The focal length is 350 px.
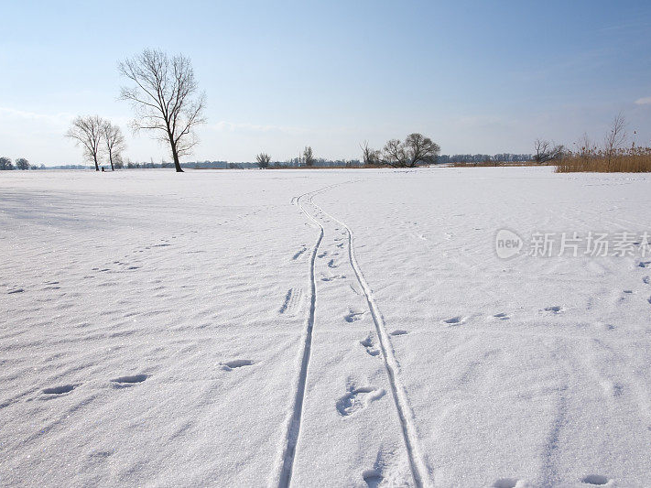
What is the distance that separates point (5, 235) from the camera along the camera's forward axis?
636 centimetres

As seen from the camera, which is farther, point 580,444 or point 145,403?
point 145,403

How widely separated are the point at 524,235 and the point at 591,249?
1076 mm

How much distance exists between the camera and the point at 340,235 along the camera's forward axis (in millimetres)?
6617

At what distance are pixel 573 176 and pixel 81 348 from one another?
23885mm

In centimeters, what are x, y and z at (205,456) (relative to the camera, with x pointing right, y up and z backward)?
(-59, -105, -175)

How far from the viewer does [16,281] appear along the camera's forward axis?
13.6 feet

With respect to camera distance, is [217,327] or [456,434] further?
[217,327]

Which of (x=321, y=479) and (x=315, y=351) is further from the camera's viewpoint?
(x=315, y=351)

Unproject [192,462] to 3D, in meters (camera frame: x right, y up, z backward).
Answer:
(-0.64, -1.06, -1.72)

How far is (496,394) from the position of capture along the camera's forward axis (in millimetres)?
2147

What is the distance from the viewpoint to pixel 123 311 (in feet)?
11.1

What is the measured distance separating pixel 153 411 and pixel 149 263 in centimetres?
330

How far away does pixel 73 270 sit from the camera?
4.59 meters

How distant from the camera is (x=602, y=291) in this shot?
143 inches

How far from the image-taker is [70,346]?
2772mm

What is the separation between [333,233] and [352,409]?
16.3ft

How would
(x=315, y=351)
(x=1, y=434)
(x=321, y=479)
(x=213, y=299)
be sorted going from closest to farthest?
(x=321, y=479) → (x=1, y=434) → (x=315, y=351) → (x=213, y=299)

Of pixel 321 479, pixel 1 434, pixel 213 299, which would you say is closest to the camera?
pixel 321 479

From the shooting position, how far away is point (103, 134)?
58.9 meters

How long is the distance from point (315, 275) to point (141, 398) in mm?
2508

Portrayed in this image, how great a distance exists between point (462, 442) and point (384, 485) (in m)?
0.48

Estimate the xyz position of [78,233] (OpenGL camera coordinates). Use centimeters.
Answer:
(-463, 18, -670)
